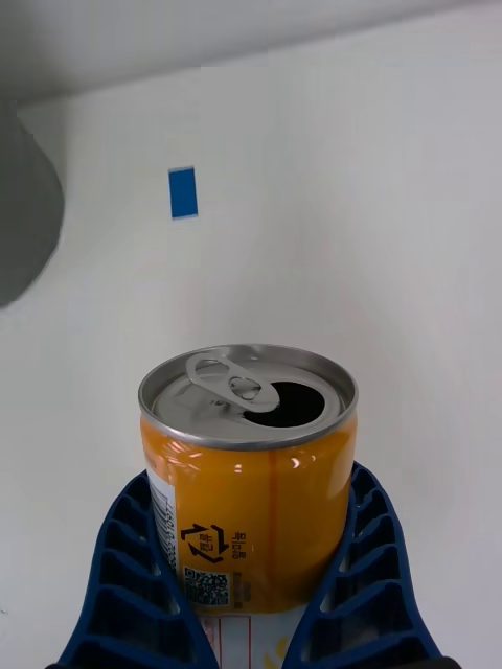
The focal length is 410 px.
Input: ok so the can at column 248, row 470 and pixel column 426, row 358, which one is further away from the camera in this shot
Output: Pixel column 426, row 358.
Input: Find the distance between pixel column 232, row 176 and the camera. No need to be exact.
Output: 289 mm.
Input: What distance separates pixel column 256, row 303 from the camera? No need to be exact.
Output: 271 mm.
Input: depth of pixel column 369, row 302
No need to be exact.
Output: 263 mm.
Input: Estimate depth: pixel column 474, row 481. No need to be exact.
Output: 237 mm.
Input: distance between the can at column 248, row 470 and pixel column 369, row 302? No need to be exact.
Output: 199 mm.
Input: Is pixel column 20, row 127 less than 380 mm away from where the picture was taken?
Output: Yes.
